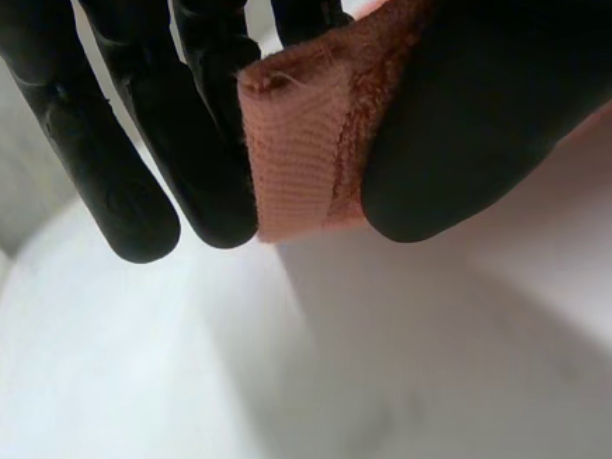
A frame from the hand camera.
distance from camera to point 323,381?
Maybe 183 millimetres.
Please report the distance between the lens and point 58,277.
Roughly 462 millimetres from the viewpoint.
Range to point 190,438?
Depth: 204 millimetres.
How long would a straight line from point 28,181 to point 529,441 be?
Straight line: 642 millimetres.
